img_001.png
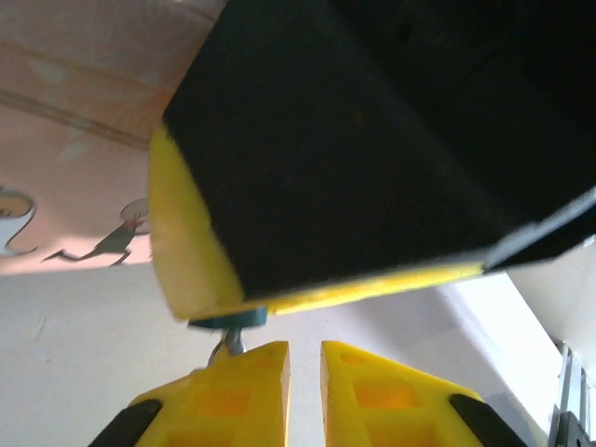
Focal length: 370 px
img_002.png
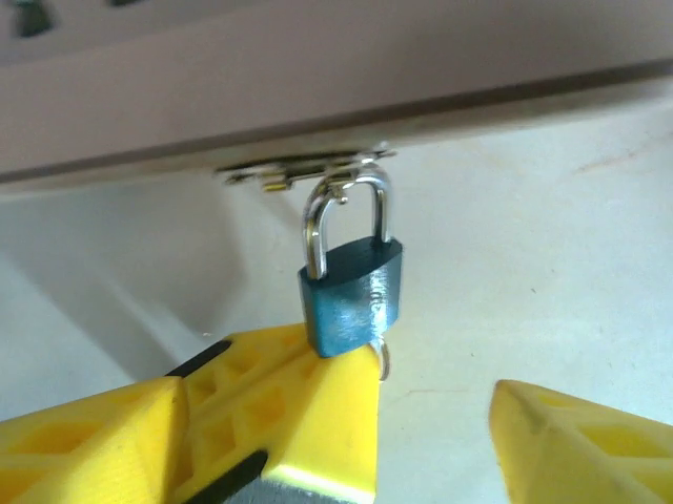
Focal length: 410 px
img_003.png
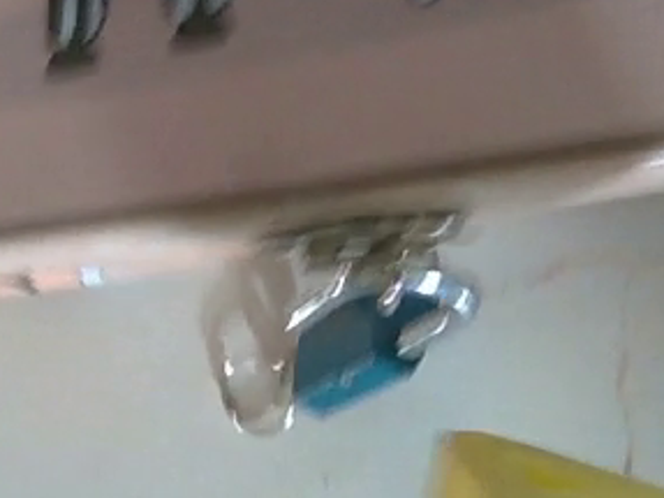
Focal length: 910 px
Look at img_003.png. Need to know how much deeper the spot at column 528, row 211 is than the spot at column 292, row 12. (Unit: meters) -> 0.077
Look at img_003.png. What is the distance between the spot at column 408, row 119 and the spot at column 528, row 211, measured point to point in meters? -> 0.084
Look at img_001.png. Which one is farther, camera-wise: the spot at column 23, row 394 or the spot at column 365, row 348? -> spot at column 365, row 348
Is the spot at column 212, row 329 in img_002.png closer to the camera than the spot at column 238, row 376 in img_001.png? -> no
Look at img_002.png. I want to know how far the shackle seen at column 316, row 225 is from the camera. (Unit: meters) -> 0.087
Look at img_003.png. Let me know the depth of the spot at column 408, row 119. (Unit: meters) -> 0.093
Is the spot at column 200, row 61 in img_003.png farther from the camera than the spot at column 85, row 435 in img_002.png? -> yes
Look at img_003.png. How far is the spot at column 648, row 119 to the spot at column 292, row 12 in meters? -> 0.036
